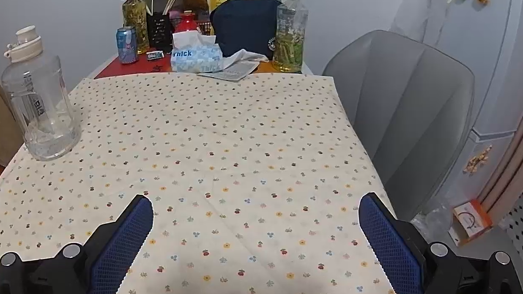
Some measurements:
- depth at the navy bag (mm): 729
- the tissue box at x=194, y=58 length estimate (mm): 135
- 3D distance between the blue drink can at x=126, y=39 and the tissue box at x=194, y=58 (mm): 257
